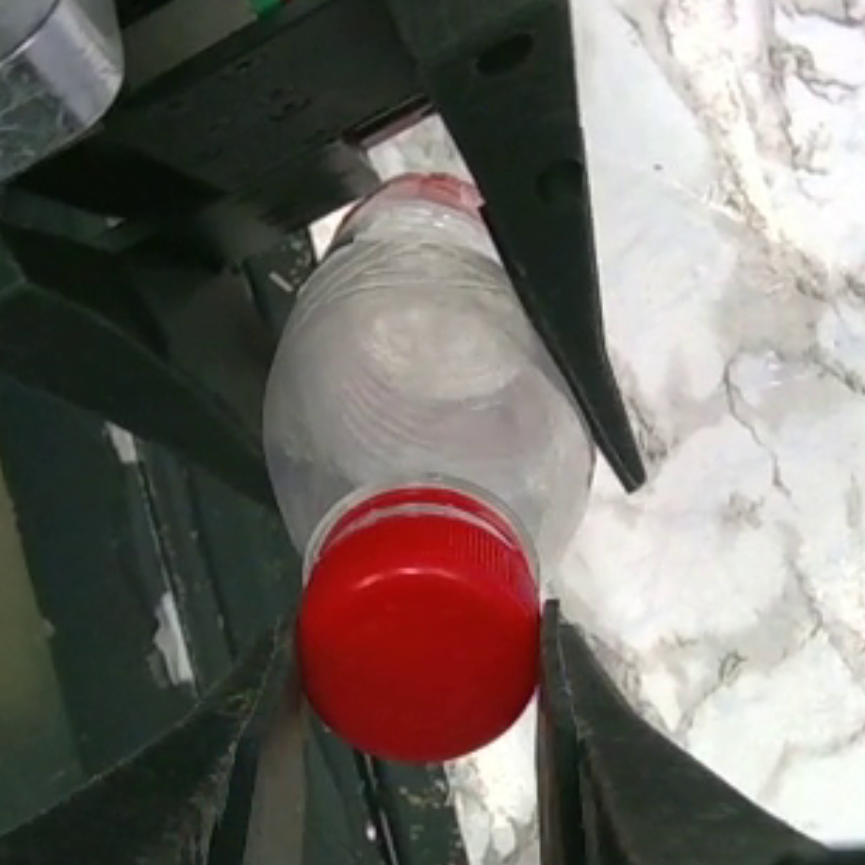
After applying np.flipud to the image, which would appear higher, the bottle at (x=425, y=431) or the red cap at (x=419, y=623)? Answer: the red cap
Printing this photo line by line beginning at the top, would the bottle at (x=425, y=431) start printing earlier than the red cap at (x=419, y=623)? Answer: yes
